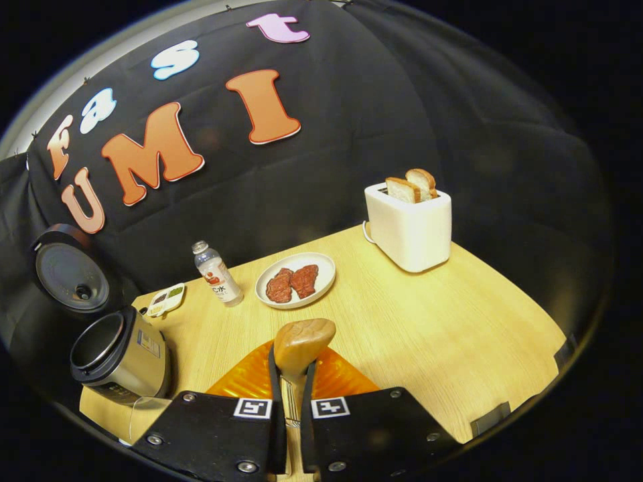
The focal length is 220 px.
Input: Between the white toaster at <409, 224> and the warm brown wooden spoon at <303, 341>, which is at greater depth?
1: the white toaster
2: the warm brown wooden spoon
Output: 1
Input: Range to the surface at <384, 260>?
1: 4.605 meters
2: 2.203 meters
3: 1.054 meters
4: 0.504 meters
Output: 4
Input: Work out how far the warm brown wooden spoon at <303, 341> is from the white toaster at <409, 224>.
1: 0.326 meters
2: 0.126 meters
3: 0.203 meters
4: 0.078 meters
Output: 1
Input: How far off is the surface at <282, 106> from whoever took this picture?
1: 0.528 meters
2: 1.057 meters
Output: 1
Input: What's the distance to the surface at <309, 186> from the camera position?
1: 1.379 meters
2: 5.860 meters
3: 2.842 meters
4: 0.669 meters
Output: 4
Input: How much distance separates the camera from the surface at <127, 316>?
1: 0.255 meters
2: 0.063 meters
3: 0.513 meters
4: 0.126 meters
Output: 1
